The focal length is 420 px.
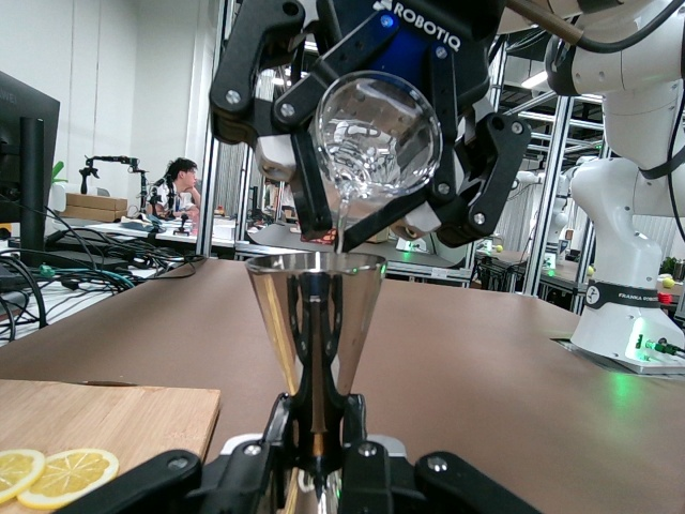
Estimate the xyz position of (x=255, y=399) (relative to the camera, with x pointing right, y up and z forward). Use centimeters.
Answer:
(-10.3, -15.7, 47.0)

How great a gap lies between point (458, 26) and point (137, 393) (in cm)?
42.2

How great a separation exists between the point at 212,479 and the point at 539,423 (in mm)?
498

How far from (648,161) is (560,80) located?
19.9 centimetres

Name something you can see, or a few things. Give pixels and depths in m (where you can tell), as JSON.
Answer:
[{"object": "steel hourglass-shaped jigger", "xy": [315, 322], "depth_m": 0.123}, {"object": "clear glass cup", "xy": [377, 136]}]

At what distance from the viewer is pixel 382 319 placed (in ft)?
2.97

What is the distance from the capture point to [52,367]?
47.9 centimetres

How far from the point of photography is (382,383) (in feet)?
1.84

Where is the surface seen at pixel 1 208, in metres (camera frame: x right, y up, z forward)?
(-0.746, 0.115, 0.891)

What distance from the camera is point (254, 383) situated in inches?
20.11

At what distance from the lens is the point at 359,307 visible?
0.13 meters

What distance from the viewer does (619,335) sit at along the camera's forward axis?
77.7 cm

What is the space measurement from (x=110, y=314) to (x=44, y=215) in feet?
1.23

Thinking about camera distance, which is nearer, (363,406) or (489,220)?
(363,406)

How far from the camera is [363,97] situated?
19.9 cm

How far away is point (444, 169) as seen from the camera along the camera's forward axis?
198mm

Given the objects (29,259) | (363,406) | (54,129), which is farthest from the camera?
(54,129)

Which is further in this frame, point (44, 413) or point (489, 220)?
point (44, 413)
